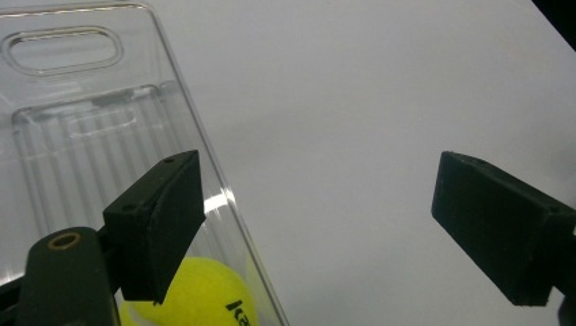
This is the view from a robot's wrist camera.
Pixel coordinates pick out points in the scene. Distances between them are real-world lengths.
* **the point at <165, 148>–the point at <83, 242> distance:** 6 inches.
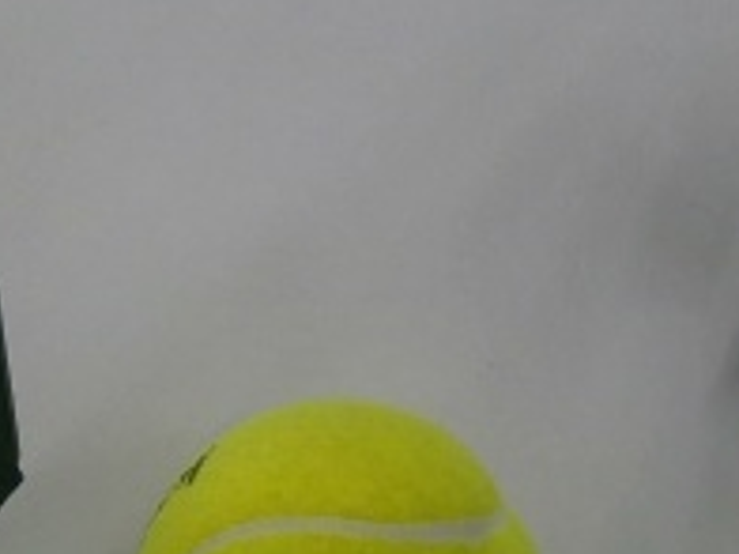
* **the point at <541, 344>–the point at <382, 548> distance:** 5 inches.
